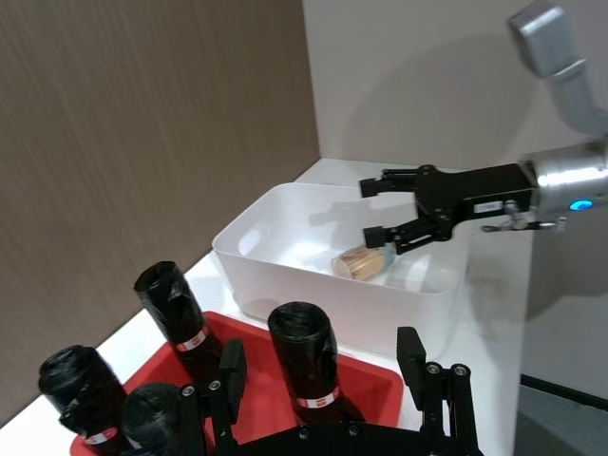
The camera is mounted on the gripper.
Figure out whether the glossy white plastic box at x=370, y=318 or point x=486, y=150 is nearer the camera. the glossy white plastic box at x=370, y=318
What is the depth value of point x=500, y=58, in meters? 0.666 meters
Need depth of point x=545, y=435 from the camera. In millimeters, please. 941 millimeters
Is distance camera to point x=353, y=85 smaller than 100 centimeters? yes
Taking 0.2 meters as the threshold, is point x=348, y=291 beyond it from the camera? yes
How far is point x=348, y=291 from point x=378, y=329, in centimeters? 5.6 centimeters
